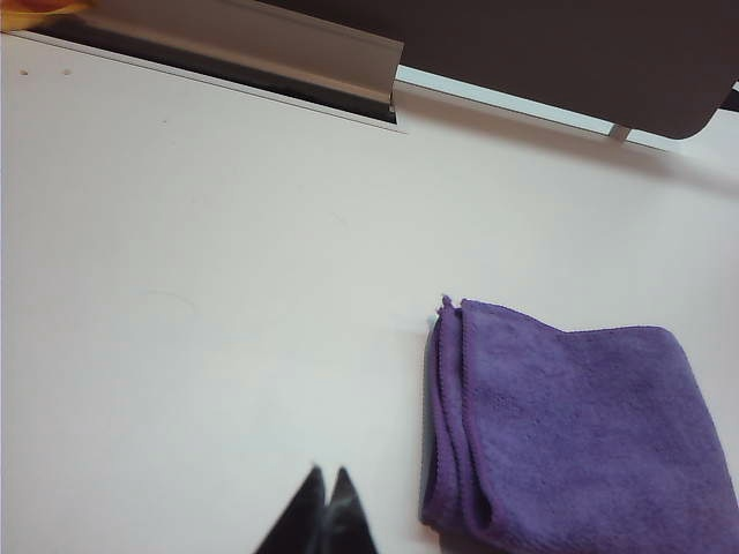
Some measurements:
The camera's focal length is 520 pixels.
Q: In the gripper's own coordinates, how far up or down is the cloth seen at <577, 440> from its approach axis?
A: down by 10.6 cm
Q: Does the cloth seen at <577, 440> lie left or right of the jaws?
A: right
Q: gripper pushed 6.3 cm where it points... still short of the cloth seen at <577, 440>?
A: yes
